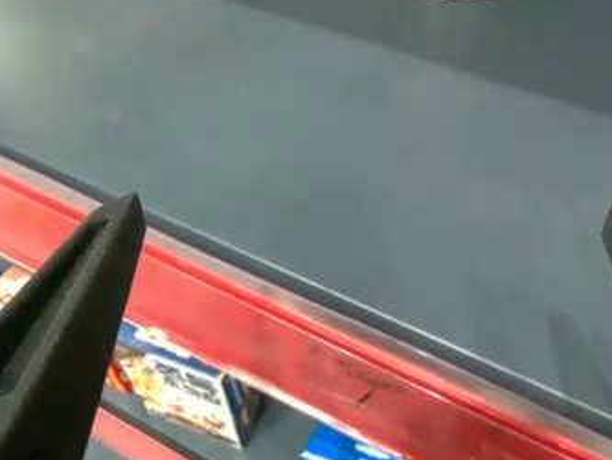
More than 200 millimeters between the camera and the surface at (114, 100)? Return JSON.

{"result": true}

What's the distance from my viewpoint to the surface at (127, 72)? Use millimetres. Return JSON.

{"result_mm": 316}

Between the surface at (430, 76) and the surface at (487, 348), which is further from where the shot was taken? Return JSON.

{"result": "surface at (430, 76)"}

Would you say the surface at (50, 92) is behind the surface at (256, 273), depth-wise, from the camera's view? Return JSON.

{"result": true}

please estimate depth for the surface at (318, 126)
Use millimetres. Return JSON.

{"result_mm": 292}

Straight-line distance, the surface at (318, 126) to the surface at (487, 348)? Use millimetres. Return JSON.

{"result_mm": 133}

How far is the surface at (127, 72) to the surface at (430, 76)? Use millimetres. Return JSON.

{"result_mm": 160}

